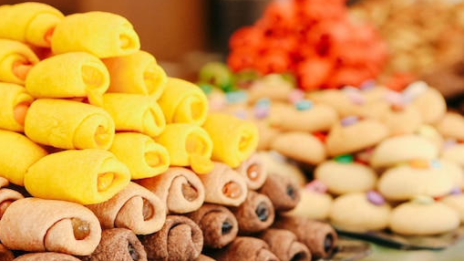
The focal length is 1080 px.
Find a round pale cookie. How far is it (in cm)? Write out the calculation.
Pixel: (416, 181)
Opposite edges: (376, 185), (453, 176)
Size in pixels = sqrt((453 - 376)^2 + (185 - 176)^2) = 78 px
Actual size: about 5.8 cm
Distance from the camera = focal length * actual size / size in pixels = 1080 * 5.8 / 78 = 80.3 cm
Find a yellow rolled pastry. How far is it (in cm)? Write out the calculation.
Pixel: (77, 176)
Opposite edges: (25, 178), (129, 173)
Size in pixels = sqrt((129 - 25)^2 + (178 - 173)^2) = 104 px
Actual size: about 5.7 cm
Distance from the camera = focal length * actual size / size in pixels = 1080 * 5.7 / 104 = 59.2 cm
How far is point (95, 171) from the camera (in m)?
0.585
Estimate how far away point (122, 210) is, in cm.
60.6
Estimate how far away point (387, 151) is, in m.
0.826
